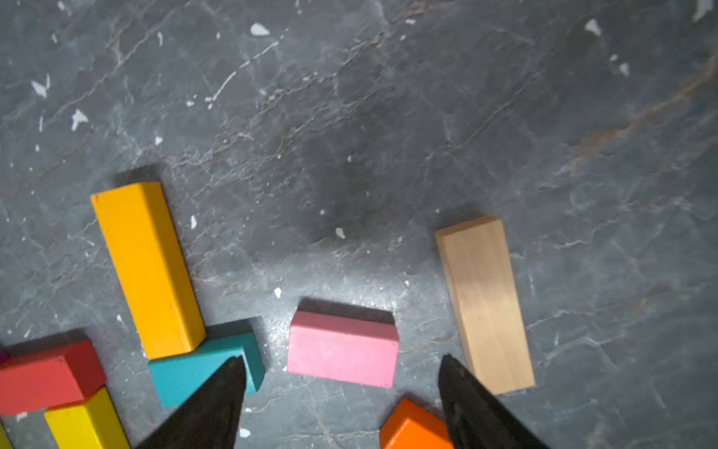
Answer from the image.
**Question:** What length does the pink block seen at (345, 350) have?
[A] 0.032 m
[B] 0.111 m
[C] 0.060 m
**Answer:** C

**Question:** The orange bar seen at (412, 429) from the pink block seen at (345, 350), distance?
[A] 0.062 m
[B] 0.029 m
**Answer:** A

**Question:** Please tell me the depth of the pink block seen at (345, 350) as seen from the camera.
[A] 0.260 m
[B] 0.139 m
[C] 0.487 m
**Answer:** B

